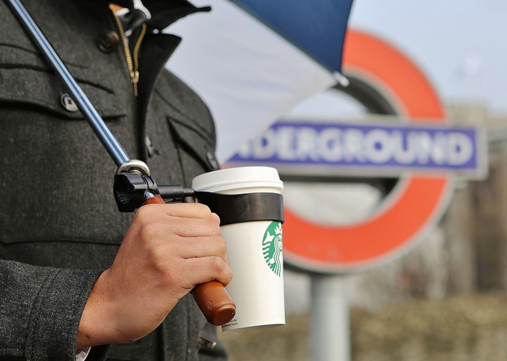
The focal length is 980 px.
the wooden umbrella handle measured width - 2.7 centimetres.
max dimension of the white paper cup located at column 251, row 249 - 16.1 centimetres.
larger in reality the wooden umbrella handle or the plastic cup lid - The wooden umbrella handle.
